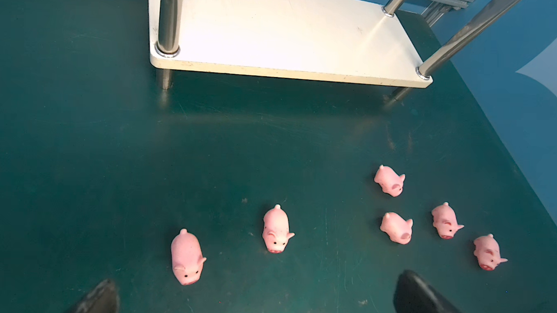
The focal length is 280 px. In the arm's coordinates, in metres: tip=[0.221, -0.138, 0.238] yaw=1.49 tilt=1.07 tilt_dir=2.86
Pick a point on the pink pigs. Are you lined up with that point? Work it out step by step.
Pink pigs: at (187, 257)
Spot straight below the gripper: (174, 309)
Gap right in the image ≈ 0.005 m
Gap up in the image ≈ 0.041 m
Image right, in the arm's axes = (cos(yaw), sin(yaw)) = (cos(1.49), sin(1.49)) = (0.081, 0.997)
Image up, in the arm's axes = (-sin(yaw), cos(yaw)) = (-0.997, 0.081)
Move = gap right × image right + gap up × image up = 0.005 × (0.081, 0.997) + 0.041 × (-0.997, 0.081) = (-0.040, 0.008) m
Goal = tip + move = (0.221, -0.138) + (-0.040, 0.008) = (0.181, -0.130) m
Length of the move = √((-0.040)² + 0.008²) = 0.041 m
Lined up (within 0.02 m)? 0.041 ≥ 0.02, so no
